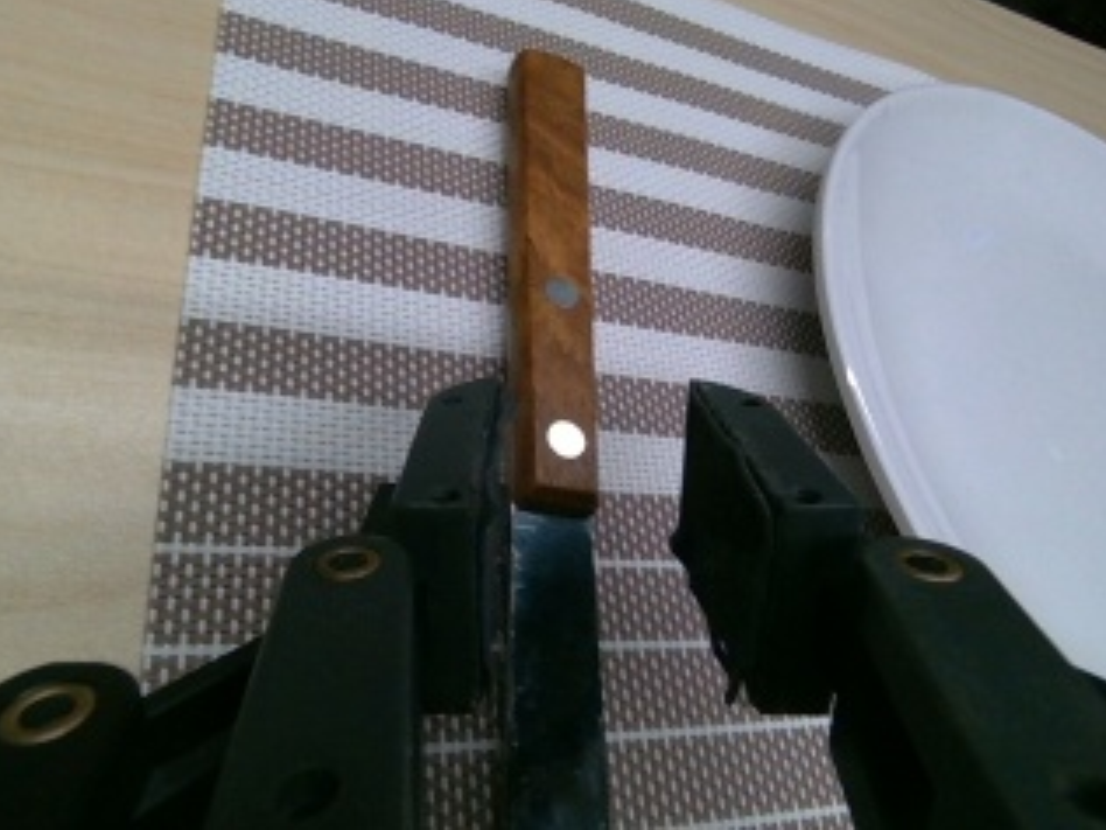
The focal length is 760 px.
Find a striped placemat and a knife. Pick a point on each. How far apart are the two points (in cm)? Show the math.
Striped placemat: pixel (344, 316), depth ≈ 12.2 cm
Knife: pixel (554, 768), depth ≈ 8.3 cm
Difference in the image plane ≈ 6.3 cm
Depth difference = 12.2 − 8.3 = 3.9 cm
Total distance = √(difference in the image plane² + depth difference²) = √(6.3² + 3.9²) = 7.4 cm
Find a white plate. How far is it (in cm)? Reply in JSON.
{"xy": [1048, 309], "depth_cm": 19.6}
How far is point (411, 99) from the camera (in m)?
0.149
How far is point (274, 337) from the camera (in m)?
0.115
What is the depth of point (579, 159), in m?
0.135
